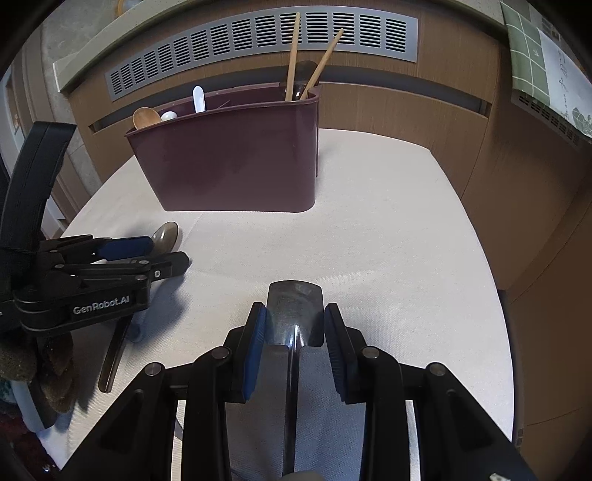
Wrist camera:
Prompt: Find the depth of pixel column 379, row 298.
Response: 15 centimeters.

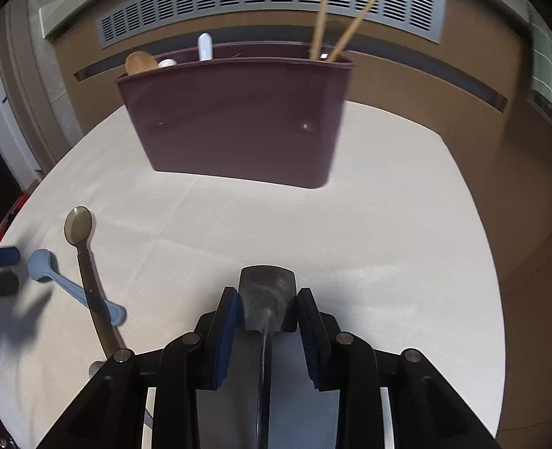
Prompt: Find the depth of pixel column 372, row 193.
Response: 19 centimeters.

